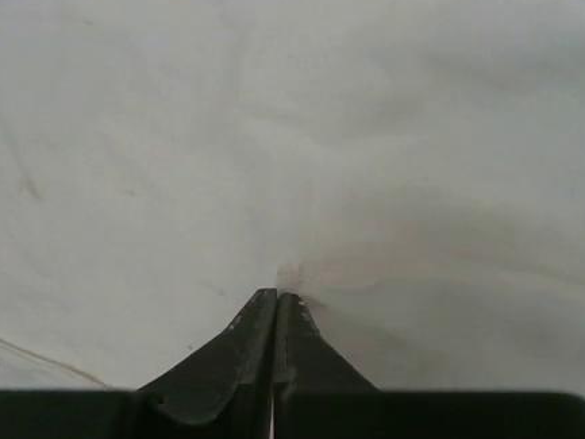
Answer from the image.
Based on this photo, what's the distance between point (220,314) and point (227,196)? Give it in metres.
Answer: about 0.044 m
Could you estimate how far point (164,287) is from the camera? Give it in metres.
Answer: about 0.203 m
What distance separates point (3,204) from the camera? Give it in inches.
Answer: about 8.7 in
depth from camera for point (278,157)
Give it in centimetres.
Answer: about 18.5 cm
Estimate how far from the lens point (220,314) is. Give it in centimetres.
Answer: about 19.7 cm
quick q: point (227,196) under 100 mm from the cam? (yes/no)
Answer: no
